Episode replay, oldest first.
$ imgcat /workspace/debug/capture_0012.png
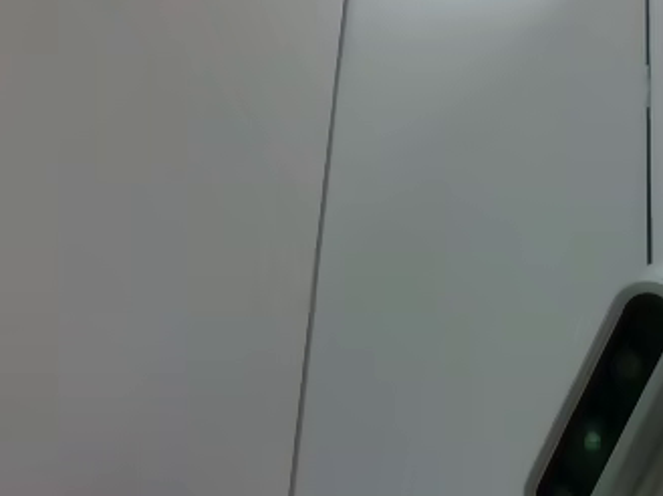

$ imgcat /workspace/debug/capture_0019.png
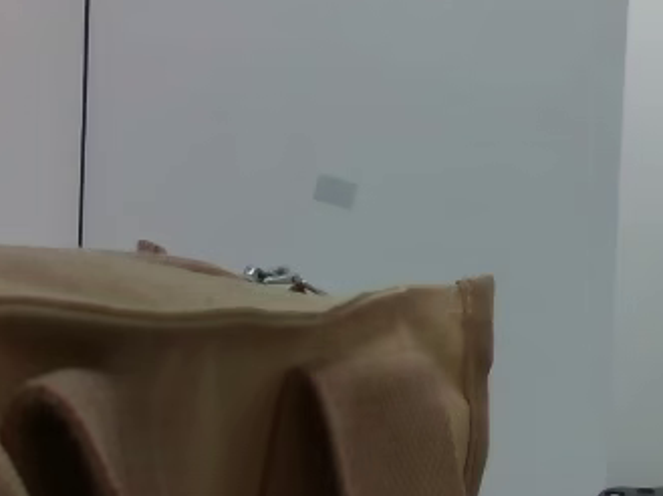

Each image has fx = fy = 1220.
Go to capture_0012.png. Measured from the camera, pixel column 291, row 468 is 67 cm away.
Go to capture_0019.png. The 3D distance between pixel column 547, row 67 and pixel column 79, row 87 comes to 35 cm.
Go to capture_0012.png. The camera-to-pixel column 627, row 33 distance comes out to 115 cm.
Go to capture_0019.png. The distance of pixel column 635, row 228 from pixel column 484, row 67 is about 81 cm.
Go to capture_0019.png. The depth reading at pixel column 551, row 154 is 91 cm.
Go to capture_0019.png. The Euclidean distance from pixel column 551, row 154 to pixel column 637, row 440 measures 86 cm.
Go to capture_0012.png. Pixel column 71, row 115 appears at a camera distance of 60 cm.
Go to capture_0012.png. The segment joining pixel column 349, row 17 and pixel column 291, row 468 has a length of 30 cm.
